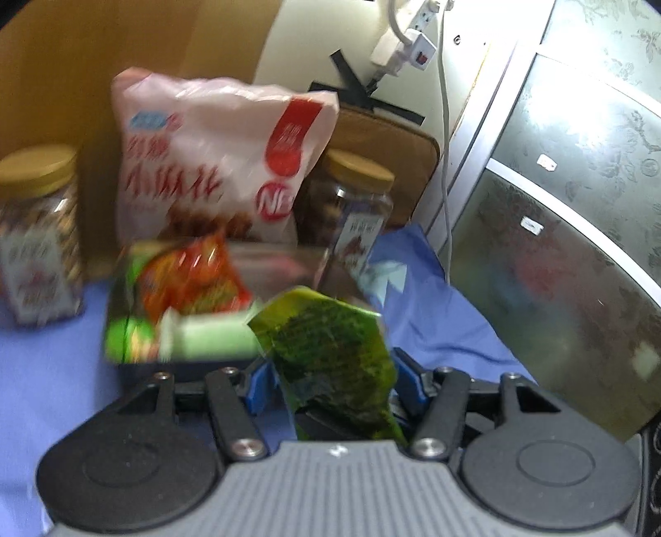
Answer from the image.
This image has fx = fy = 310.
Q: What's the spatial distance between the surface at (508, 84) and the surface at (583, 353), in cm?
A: Roughly 51.8 centimetres.
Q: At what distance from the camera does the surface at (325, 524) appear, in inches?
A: 1.5 inches from the camera.
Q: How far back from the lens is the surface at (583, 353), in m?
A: About 0.409 metres from the camera.
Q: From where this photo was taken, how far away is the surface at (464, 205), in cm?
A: Depth: 55.6 centimetres.
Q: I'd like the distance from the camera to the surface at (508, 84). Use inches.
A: That's 16.8 inches.
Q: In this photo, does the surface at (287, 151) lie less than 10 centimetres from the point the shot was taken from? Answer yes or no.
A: No.
